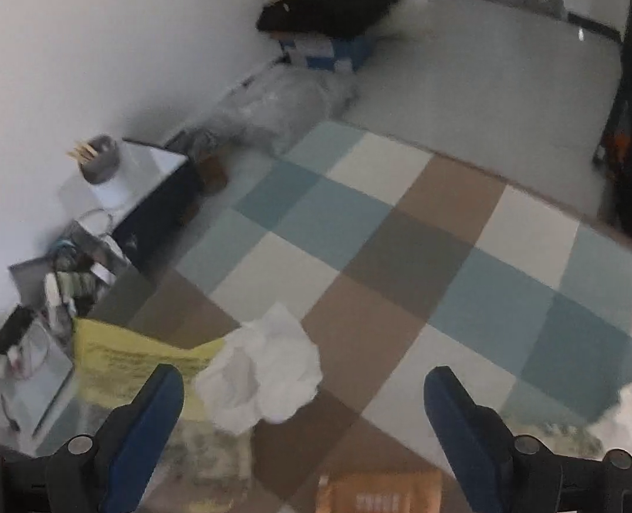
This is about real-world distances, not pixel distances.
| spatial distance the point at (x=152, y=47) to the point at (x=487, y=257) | 103.4 cm |
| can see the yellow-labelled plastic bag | Y |
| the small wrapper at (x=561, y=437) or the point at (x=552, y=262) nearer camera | the small wrapper at (x=561, y=437) |
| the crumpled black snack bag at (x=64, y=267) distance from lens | no crumpled black snack bag visible |
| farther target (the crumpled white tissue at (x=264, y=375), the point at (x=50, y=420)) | the point at (x=50, y=420) |
